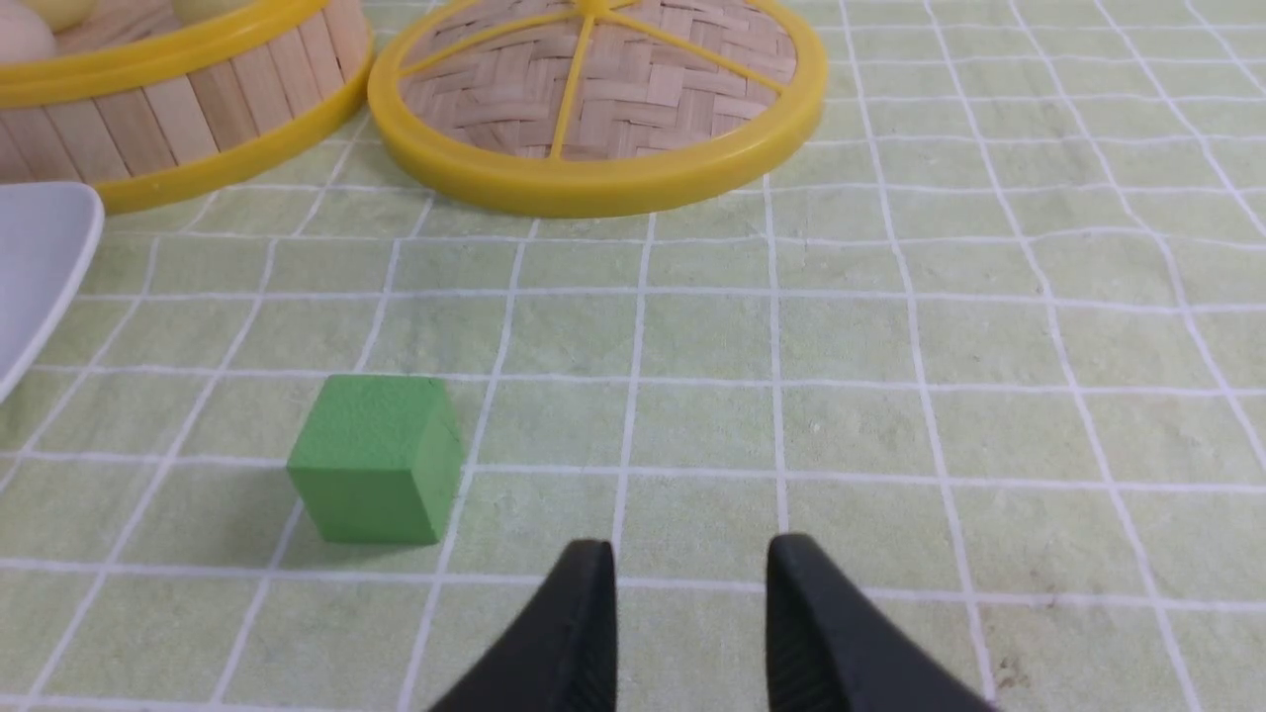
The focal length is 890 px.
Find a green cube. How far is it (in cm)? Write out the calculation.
Location: (376, 456)
Endpoints: (290, 457), (462, 462)
Apparent size = sqrt((462 - 290)^2 + (462 - 457)^2) = 172 px
Real size: about 5.1 cm
Depth = focal length * real size / apparent size = 890 * 5.1 / 172 = 26.4 cm
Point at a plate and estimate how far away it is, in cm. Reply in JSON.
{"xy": [50, 211], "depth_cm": 35.3}
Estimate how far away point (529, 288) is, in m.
0.345
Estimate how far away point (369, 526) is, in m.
0.258
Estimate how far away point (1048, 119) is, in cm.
41.8
